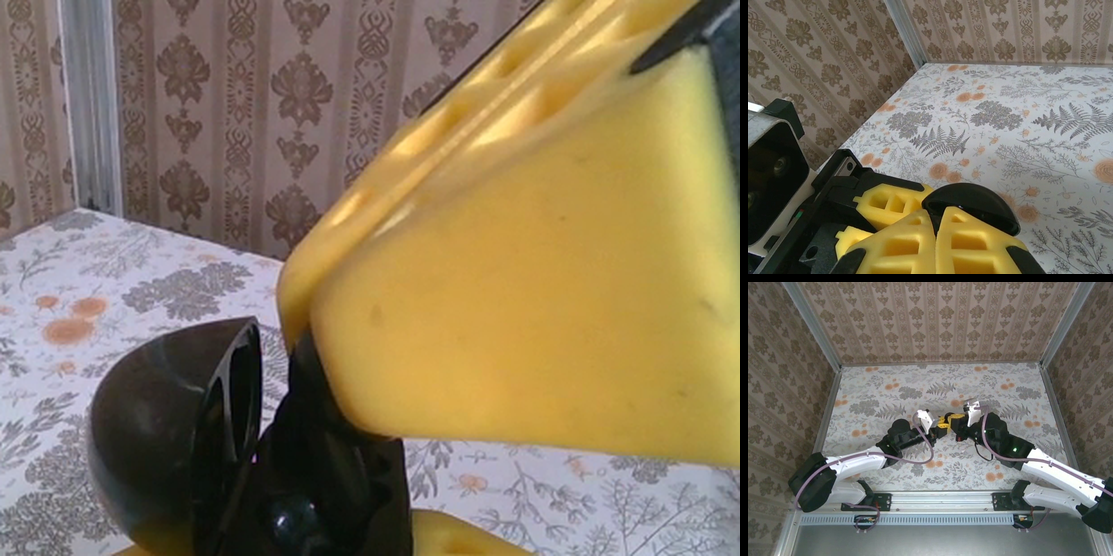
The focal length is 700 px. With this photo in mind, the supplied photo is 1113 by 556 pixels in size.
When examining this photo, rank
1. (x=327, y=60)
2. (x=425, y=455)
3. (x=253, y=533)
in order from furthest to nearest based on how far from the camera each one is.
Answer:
(x=327, y=60) > (x=425, y=455) > (x=253, y=533)

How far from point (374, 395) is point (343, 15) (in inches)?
25.37

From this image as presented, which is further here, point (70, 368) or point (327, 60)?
point (327, 60)

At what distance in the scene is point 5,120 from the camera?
692mm

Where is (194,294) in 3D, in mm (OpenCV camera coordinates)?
(-160, 15, 624)

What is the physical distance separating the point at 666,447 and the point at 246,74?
27.88 inches

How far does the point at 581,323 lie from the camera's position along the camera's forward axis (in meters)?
0.06

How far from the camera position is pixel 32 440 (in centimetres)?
43.0

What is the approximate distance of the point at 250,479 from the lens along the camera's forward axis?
8.3 cm

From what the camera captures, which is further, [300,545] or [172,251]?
[172,251]

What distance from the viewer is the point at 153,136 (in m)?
0.79

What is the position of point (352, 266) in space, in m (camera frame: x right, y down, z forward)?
(-0.002, -0.001, 0.064)

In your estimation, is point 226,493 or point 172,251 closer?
point 226,493

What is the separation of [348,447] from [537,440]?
0.90 inches

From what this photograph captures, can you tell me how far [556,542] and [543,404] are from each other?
15.37 inches

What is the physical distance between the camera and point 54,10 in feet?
2.35

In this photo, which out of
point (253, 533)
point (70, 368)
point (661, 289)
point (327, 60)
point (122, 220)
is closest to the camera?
point (661, 289)

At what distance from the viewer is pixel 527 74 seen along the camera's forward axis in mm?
78

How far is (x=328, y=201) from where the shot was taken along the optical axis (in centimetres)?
73.7

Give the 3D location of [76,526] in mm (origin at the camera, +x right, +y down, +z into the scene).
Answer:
(-165, 140, 373)

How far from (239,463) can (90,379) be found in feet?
1.50

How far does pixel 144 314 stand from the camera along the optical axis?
0.58 m

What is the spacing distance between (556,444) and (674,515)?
44.1cm
